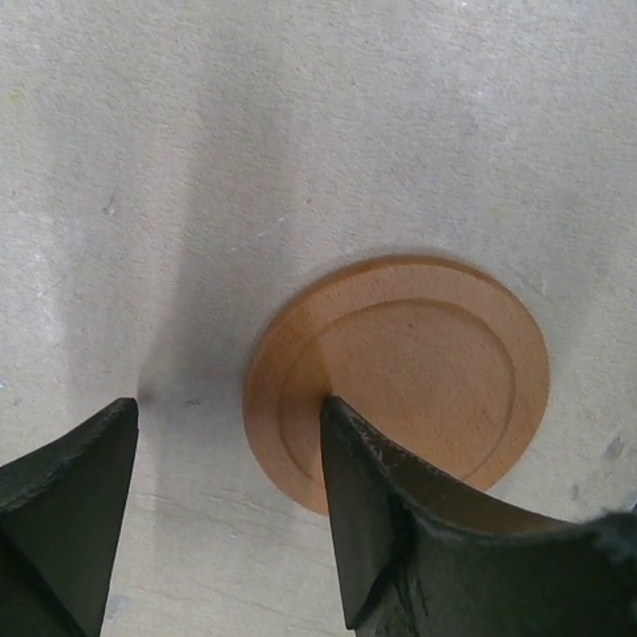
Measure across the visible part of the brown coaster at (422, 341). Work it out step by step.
Real size ≈ 8.7 cm
Edge pixels: (243, 403), (547, 355)
Size in pixels = sqrt((547 - 243)^2 + (403 - 355)^2) = 308 px
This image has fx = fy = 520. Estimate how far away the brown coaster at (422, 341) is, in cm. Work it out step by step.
Distance from the camera = focal length * real size / size in pixels = 520 * 8.7 / 308 = 14.7 cm
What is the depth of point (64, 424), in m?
0.157
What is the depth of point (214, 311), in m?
0.143
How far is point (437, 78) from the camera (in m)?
0.120
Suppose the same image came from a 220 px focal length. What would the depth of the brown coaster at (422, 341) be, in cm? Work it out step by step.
Distance from the camera = focal length * real size / size in pixels = 220 * 8.7 / 308 = 6.2 cm
